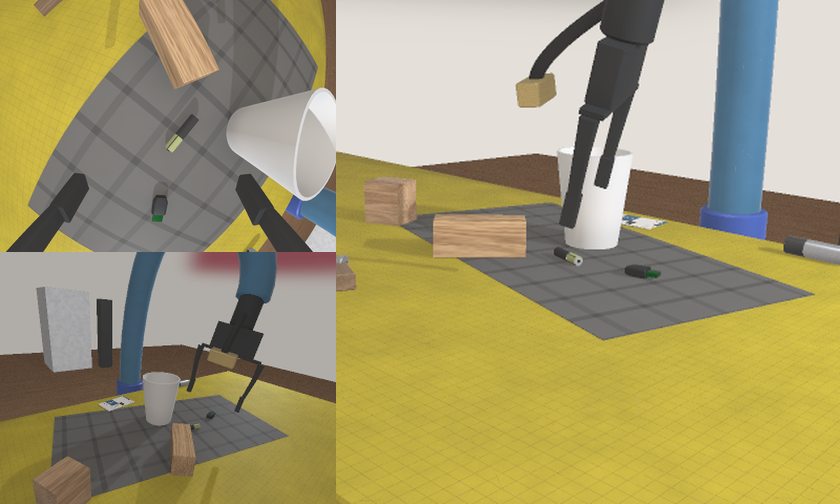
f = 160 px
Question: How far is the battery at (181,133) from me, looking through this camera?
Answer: 164 mm

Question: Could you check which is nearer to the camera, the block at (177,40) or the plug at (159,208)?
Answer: the block

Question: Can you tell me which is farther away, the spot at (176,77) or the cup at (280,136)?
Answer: the spot at (176,77)

